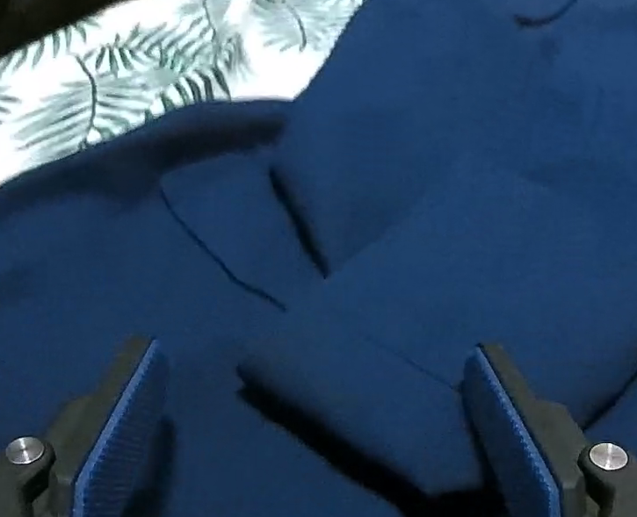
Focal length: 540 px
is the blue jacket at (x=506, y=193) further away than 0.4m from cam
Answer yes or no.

no

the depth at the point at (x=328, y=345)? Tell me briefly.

0.134m.

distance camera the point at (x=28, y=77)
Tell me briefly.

About 0.314m from the camera.

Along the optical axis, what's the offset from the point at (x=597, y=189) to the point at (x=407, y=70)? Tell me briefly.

Estimated 0.057m.

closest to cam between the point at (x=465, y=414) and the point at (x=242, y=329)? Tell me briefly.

Going with the point at (x=465, y=414).

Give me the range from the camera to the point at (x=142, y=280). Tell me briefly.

0.171m.

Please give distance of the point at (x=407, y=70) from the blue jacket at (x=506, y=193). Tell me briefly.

About 0.113m, straight-line.

